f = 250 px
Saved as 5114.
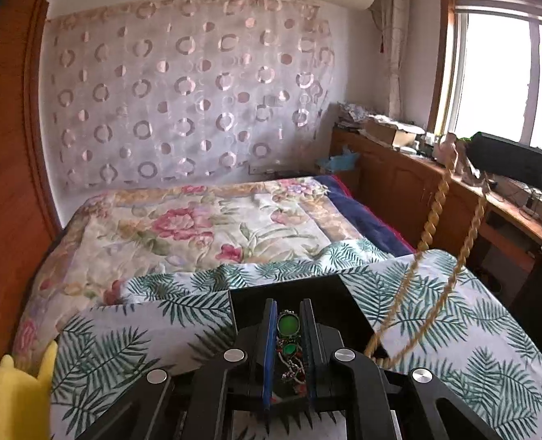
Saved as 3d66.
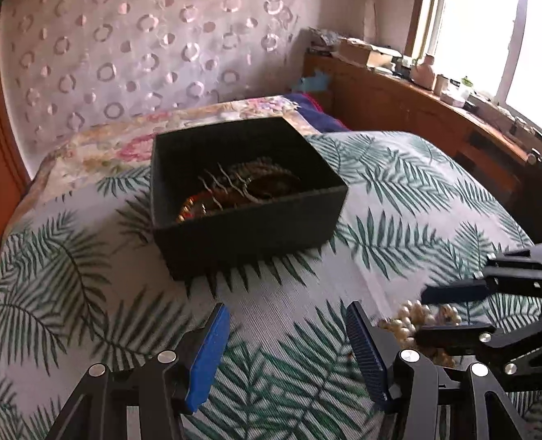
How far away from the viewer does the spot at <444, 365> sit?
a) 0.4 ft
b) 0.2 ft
a) 0.4 ft

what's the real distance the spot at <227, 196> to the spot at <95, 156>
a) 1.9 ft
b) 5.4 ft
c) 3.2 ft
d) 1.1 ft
c) 3.2 ft

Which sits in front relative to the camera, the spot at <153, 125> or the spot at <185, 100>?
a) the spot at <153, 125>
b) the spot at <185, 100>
a) the spot at <153, 125>

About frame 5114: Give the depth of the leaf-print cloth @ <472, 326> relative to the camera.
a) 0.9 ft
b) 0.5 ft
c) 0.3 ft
a) 0.9 ft

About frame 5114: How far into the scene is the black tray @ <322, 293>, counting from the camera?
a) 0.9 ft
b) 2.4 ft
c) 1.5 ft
a) 0.9 ft

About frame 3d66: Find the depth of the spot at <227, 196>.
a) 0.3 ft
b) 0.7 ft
b) 0.7 ft

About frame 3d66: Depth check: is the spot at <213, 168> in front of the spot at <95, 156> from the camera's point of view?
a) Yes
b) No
a) Yes

